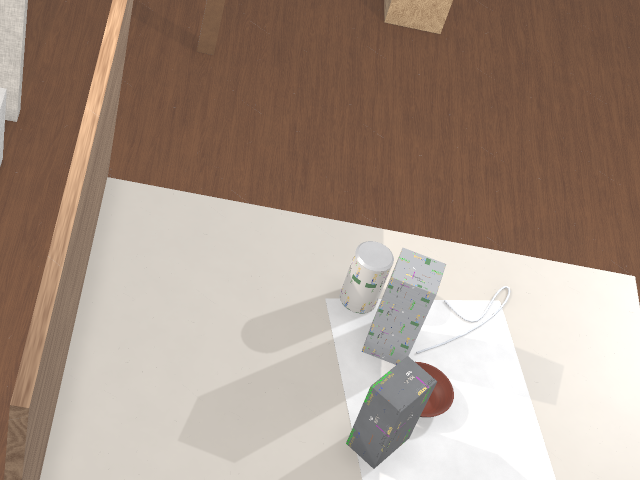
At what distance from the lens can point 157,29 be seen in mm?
3791

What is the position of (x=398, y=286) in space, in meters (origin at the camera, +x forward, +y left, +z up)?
(2.021, -0.123, -0.073)

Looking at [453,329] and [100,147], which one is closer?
[100,147]

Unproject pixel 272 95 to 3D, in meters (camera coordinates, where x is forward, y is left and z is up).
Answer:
(3.710, 0.137, 0.416)

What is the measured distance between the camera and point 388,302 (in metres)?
2.053

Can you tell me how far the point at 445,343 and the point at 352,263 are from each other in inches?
8.58

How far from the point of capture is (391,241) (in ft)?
7.678

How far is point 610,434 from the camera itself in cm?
215.6

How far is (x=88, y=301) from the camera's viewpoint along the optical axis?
6.885 feet

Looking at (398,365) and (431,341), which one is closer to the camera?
(398,365)

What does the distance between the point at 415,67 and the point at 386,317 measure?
6.503 feet

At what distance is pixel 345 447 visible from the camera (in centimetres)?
202.1

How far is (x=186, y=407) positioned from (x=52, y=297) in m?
0.595

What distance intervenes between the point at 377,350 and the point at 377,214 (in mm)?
1370

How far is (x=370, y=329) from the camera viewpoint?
2.113 meters

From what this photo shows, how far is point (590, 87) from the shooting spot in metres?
4.069

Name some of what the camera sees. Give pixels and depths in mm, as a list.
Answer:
- can [366, 277]: 2135 mm

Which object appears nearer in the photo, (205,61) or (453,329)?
(453,329)
